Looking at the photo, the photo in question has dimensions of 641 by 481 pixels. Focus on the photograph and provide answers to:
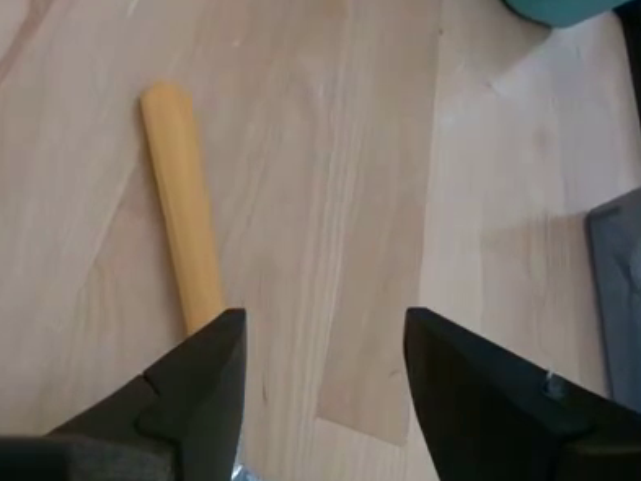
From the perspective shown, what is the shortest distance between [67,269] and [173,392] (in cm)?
9.6

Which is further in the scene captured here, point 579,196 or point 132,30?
point 579,196

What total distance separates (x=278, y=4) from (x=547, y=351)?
235 mm

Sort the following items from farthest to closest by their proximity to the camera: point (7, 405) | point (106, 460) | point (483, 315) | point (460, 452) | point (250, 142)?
point (483, 315)
point (250, 142)
point (7, 405)
point (460, 452)
point (106, 460)

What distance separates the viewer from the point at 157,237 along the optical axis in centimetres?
16.8

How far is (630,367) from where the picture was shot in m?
0.34

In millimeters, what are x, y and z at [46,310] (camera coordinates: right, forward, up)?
(-76, 140, -19)

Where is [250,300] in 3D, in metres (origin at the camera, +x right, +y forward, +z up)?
(-0.025, 0.186, -0.021)

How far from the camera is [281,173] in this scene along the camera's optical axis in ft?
0.70

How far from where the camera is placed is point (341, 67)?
0.861 feet

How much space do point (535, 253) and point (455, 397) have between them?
273mm

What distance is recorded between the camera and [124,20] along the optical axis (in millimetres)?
186

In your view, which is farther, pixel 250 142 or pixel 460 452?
pixel 250 142

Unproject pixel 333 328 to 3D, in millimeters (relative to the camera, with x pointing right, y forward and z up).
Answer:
(5, 207, -34)

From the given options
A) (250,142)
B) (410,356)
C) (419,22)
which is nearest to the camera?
(410,356)

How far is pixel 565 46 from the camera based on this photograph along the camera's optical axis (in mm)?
488

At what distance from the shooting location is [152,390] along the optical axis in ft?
0.22

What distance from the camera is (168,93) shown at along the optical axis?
0.593 feet

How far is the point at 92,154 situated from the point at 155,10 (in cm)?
7.0

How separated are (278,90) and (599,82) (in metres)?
0.41

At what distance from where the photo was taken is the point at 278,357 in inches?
7.31

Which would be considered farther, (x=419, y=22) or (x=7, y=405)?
(x=419, y=22)
